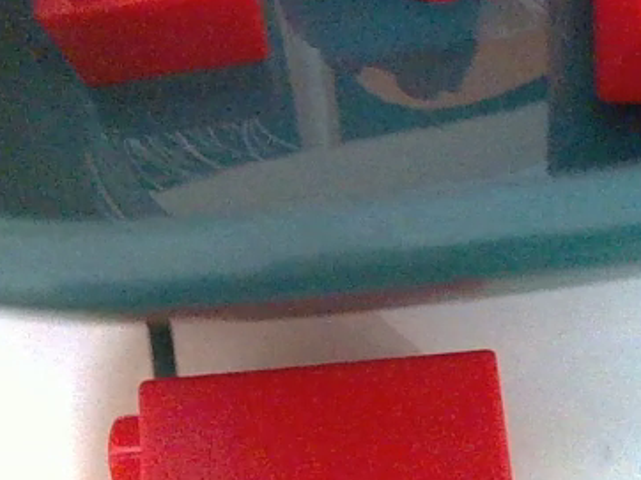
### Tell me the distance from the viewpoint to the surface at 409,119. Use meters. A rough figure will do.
Close to 0.11 m.

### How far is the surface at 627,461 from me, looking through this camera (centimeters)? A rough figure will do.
It's about 10 cm away.

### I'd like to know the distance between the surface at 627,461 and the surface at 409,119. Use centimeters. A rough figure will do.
Close to 6 cm.

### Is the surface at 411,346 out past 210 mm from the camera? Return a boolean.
False

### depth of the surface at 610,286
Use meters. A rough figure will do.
I'd say 0.11 m.

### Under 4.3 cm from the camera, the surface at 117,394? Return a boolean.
False

